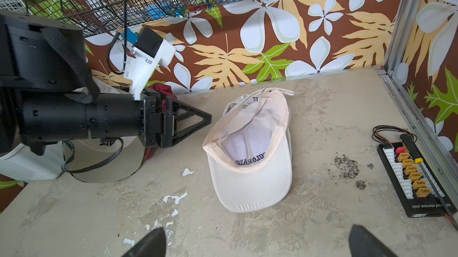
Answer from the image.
**Of the two upright gridlines in a rule-of-thirds overlay, which one, left or right, is closer to the black connector board located at (410,179)?**
right

**Which half of the frame is the worse place to drop a tool that must not touch the part of the black connector board located at (410,179), left or right?**
right

